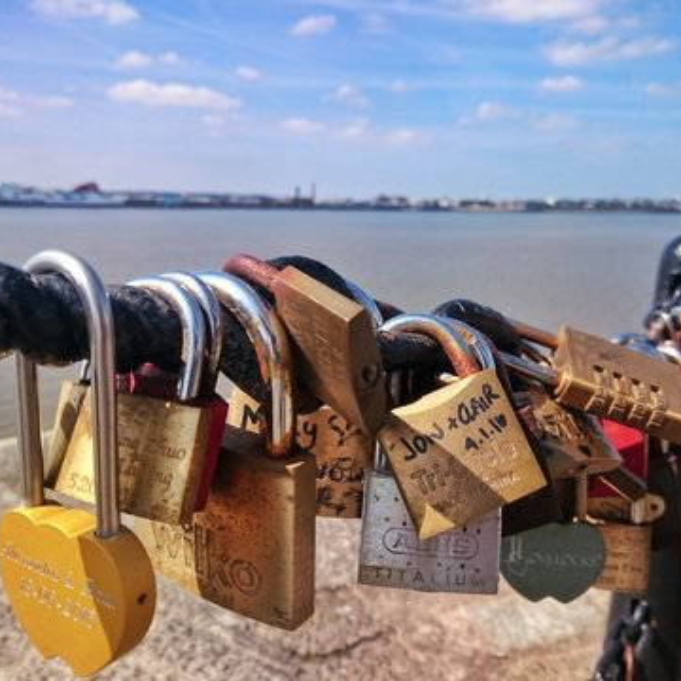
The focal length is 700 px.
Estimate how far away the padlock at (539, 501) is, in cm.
20.9
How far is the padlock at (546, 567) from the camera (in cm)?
24.0
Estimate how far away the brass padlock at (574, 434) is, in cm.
21.1
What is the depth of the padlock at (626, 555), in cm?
24.9
